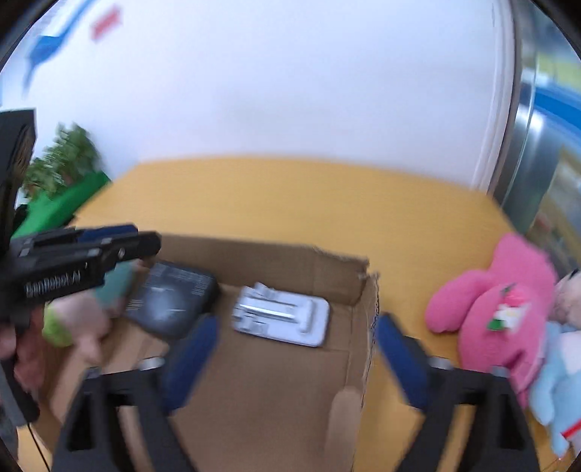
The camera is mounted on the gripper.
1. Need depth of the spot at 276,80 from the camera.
53.9 cm.
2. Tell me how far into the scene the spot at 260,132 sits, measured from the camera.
65.6 cm.
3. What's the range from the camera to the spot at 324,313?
25.5 cm.
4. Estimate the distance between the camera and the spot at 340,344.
23.9 cm.
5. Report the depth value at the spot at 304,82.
52.9 cm.
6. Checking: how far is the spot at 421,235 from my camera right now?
39.3 cm.
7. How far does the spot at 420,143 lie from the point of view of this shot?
54.5 cm.
